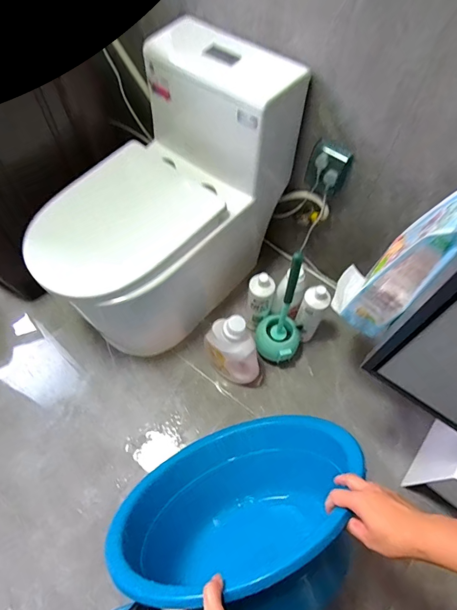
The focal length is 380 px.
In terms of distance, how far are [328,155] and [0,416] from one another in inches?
47.24

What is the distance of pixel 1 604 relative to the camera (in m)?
0.918

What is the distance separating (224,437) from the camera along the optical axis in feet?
2.854

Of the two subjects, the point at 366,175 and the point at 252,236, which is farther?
the point at 252,236

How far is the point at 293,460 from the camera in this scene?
86.0 cm

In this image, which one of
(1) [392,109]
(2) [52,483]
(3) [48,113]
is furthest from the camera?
(2) [52,483]

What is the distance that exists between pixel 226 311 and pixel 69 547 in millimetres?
800

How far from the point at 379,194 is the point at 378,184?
0.093 ft

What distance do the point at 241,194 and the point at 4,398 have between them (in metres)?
0.928

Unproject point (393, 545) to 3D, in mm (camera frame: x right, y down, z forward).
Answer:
(192, 279, 444)

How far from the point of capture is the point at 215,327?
3.426 feet

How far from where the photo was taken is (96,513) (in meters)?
1.017

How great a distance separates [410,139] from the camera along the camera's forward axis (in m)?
0.870

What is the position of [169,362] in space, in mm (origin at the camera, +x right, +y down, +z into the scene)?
(-190, 187, 1231)

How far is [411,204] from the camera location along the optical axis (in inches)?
38.19

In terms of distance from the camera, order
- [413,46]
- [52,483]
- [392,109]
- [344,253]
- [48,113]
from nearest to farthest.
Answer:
1. [413,46]
2. [392,109]
3. [48,113]
4. [52,483]
5. [344,253]

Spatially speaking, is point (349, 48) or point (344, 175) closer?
point (349, 48)

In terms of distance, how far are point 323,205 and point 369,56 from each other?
0.397 metres

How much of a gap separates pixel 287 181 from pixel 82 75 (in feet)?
2.053

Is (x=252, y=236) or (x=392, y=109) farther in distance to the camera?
(x=252, y=236)

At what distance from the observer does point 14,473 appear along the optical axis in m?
1.064

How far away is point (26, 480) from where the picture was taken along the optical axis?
3.464 feet

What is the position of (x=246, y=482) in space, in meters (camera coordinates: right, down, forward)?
(0.041, 0.399, 0.856)
